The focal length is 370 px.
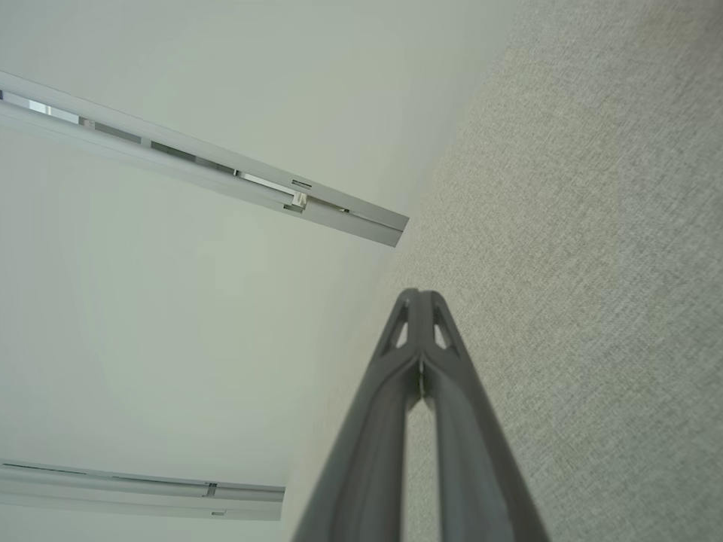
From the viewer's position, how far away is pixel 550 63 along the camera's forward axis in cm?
23.2

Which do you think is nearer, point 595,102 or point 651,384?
point 651,384

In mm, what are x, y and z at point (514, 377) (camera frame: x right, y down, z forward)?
(79, 55, 185)

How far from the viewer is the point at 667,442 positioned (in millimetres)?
112

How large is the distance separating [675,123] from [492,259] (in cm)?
11.9

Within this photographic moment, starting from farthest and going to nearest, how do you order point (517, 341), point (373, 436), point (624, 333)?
point (517, 341)
point (624, 333)
point (373, 436)

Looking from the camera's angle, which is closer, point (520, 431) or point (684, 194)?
point (684, 194)

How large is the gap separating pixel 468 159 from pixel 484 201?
0.073m

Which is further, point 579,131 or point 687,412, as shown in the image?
point 579,131

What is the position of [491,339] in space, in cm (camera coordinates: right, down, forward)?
(7.6, 4.0, 20.9)

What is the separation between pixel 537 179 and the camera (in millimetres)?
209

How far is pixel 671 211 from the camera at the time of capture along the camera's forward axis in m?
0.128

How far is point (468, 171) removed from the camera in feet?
1.005

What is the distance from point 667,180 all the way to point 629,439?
10.1 cm

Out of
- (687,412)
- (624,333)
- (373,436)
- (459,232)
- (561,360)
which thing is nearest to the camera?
(373,436)

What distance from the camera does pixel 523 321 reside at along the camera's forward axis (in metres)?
0.189

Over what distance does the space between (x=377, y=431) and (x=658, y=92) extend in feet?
0.609

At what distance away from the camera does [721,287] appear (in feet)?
0.350

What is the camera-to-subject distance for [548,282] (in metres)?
0.179

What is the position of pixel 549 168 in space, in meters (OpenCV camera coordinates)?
(0.108, -0.059, 0.201)

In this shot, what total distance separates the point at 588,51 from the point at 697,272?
15.4 cm

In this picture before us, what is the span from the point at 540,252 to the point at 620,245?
0.047 metres

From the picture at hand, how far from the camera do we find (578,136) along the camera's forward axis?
187 millimetres
